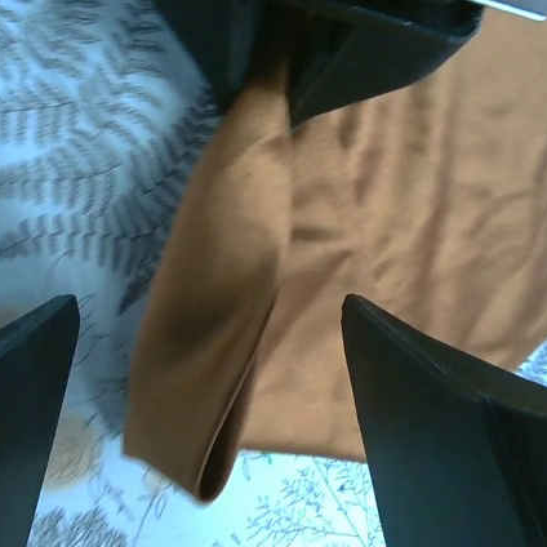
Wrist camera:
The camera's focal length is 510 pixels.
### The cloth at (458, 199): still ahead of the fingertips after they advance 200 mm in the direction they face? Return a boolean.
false

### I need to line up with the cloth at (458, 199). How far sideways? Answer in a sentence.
Seen from the wrist camera, the cloth at (458, 199) is offset from the fingertips by 111 mm to the right.

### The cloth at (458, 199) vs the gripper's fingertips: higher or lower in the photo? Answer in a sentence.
In the photo, the cloth at (458, 199) appears higher than the gripper's fingertips.

